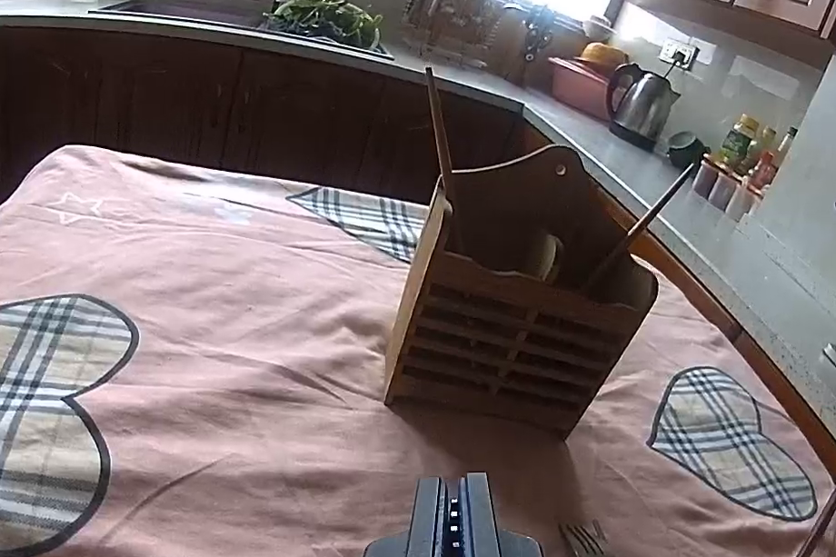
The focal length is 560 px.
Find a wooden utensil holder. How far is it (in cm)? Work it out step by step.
Pixel: (490, 339)
Edge pixels: (495, 416), (570, 148)
Apparent size = √((570 - 495)² + (416 - 148)²) = 278 px
Real size ≈ 19.0 cm
Depth = focal length × real size / apparent size = 560 × 19.0 / 278 = 38.3 cm
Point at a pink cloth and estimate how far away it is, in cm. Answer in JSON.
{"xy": [257, 454], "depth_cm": 29.6}
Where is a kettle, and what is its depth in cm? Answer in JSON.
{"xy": [641, 97], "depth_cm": 142.8}
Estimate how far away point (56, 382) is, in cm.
27.8
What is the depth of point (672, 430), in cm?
46.2
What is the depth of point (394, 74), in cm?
124.4
